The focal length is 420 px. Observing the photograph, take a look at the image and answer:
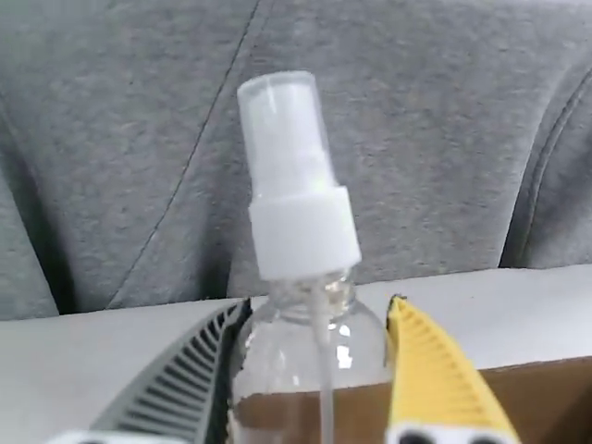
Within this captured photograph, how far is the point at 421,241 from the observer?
32.4cm

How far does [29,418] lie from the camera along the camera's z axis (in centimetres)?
21.4

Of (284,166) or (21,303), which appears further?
(21,303)

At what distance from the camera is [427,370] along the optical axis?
0.092 metres

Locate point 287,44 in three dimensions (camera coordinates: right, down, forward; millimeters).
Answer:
(-6, -101, 237)

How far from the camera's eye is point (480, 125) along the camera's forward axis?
283mm

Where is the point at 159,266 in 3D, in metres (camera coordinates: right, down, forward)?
(-0.096, 0.030, 0.289)

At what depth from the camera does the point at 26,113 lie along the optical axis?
0.241 metres

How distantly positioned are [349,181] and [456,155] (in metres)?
0.078

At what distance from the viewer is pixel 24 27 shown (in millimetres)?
220

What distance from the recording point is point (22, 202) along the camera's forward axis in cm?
26.5

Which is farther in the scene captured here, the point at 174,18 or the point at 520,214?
the point at 520,214

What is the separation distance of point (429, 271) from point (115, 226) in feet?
0.788

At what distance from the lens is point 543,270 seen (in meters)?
0.349

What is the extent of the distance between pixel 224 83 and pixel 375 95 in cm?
9.3

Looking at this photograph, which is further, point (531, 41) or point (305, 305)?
point (531, 41)

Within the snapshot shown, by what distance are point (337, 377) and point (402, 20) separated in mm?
216
